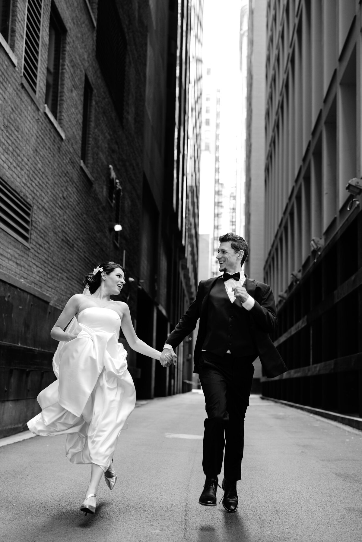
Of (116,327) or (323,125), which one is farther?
(323,125)

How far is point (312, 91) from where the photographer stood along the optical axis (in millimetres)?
23656

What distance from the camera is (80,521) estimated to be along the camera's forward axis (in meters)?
4.56

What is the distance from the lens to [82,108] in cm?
1582

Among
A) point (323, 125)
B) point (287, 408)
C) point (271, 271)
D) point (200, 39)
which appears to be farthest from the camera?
point (200, 39)

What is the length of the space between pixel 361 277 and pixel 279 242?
23742mm

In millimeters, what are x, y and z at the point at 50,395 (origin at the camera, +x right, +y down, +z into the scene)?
(-1042, 993, 5242)

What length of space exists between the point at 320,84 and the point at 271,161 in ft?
66.4

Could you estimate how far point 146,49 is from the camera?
92.4 feet

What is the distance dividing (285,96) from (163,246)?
11078 mm

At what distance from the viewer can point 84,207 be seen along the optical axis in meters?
15.9

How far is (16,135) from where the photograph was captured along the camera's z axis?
10.6 m

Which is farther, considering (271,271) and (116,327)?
(271,271)

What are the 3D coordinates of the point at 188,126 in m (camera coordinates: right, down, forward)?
(0.62, -12.18, 55.19)

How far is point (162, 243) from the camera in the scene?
124 ft

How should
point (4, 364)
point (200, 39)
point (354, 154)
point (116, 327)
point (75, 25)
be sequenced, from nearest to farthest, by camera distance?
1. point (116, 327)
2. point (4, 364)
3. point (75, 25)
4. point (354, 154)
5. point (200, 39)

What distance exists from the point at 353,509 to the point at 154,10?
29.1 meters

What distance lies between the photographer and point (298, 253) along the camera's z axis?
2903 centimetres

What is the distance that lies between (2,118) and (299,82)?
71.0 ft

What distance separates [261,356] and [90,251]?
12331mm

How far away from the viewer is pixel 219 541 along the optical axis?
4129mm

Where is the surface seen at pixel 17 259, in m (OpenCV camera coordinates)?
(-2.67, -0.18, 10.69)
